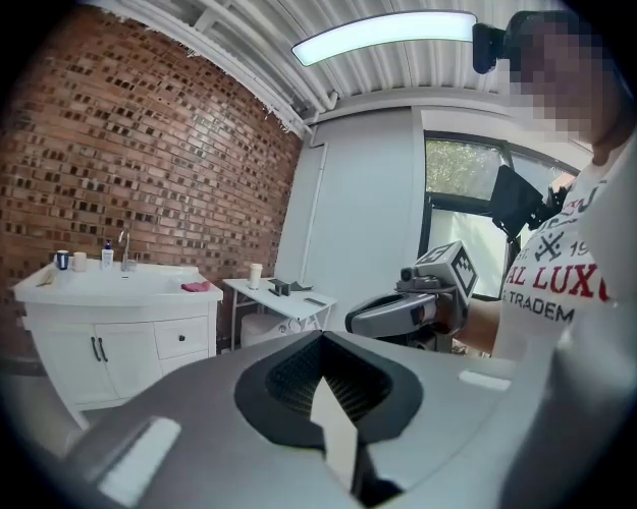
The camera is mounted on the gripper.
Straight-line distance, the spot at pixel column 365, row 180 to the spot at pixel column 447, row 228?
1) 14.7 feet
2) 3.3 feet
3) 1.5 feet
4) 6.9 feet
2) 3.3 feet
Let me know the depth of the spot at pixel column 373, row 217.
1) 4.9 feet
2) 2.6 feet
1) 4.9 feet
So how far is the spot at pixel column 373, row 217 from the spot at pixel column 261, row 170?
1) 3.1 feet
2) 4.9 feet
2) 4.9 feet
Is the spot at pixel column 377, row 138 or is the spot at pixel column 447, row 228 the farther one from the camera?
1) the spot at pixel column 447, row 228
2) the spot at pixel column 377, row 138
2) the spot at pixel column 377, row 138
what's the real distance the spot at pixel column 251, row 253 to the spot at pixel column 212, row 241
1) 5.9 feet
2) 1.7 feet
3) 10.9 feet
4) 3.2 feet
2) 1.7 feet
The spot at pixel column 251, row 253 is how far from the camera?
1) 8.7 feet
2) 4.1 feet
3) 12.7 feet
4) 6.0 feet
4) 6.0 feet
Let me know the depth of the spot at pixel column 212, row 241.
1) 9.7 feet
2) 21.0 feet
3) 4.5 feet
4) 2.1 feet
3) 4.5 feet
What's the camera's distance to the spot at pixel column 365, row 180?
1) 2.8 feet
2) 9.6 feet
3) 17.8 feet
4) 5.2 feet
4) 5.2 feet
